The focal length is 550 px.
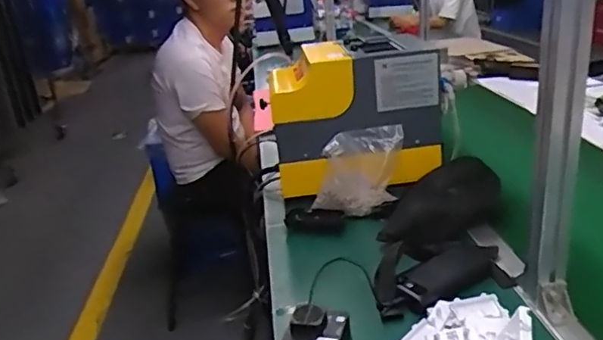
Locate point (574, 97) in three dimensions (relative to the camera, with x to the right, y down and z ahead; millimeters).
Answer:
(317, -84, 629)

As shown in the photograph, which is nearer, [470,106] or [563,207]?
[563,207]

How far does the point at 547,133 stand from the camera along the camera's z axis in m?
0.655

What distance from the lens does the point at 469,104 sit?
6.614ft

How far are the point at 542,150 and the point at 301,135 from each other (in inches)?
18.76

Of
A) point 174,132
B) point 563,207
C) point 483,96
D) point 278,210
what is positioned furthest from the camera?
point 483,96

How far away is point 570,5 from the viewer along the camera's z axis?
1.923 feet

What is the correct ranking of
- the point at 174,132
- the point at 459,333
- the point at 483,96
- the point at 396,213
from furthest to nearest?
the point at 483,96 → the point at 174,132 → the point at 396,213 → the point at 459,333

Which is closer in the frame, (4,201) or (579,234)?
(579,234)

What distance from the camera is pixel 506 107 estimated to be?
2025mm

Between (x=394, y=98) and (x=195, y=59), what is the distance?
789 millimetres

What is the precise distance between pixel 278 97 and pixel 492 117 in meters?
1.305

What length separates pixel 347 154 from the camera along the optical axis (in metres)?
1.014

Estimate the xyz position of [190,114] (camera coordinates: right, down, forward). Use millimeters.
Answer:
(-309, -154, 1564)

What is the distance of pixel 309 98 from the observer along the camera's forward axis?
3.294 ft

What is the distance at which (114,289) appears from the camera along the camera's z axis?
2172 mm

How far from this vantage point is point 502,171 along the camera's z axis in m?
2.152

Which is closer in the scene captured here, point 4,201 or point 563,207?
point 563,207

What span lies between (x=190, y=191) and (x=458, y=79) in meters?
1.125

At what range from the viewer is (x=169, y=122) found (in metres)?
1.631

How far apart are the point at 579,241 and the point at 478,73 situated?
108.2 cm

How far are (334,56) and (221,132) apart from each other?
1.926 feet

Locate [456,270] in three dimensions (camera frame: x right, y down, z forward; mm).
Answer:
(223, 145, 784)
